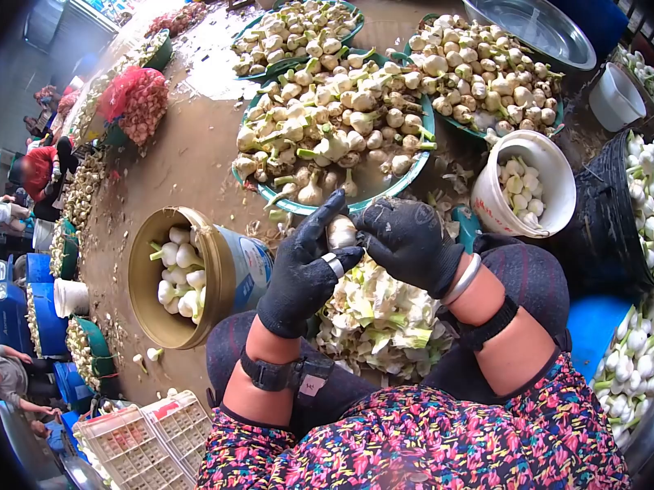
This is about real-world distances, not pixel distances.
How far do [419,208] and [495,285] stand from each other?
0.11 meters

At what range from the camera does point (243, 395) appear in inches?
9.79

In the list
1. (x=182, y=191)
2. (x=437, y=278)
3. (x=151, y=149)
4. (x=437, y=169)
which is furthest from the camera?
(x=151, y=149)

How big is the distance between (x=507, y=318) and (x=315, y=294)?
0.19m

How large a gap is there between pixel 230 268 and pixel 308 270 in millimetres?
322

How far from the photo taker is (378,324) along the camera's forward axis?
1.906 ft

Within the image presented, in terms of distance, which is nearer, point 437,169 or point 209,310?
point 209,310

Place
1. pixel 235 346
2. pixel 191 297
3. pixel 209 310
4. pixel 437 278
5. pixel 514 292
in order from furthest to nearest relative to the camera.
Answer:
pixel 191 297 → pixel 209 310 → pixel 235 346 → pixel 514 292 → pixel 437 278

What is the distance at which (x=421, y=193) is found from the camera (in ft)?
2.31

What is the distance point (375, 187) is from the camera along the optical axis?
59.3cm

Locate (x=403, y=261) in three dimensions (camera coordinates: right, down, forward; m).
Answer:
(0.071, 0.016, 0.226)

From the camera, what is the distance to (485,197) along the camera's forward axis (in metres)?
0.53

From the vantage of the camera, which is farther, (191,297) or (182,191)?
(182,191)

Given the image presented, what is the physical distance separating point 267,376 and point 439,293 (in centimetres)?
19.9

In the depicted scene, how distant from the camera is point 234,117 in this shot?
948 mm

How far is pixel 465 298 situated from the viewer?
0.21 metres

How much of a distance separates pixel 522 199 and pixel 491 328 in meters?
0.57

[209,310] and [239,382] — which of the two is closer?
[239,382]

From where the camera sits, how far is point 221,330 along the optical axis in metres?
0.34

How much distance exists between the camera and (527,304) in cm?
21.9

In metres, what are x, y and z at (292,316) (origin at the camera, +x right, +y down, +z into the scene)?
(-0.034, 0.070, 0.242)

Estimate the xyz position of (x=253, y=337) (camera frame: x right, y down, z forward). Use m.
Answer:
(-0.081, 0.100, 0.254)

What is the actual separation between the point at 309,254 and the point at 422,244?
0.357 ft
